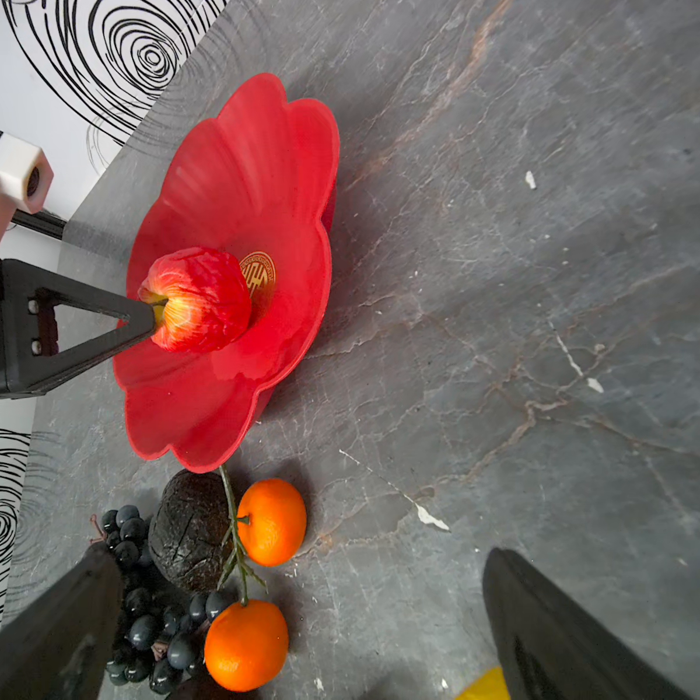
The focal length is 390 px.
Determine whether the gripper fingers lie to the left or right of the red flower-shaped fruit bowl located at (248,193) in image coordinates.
right
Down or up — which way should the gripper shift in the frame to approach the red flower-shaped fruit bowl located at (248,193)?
up
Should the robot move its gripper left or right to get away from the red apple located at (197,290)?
right
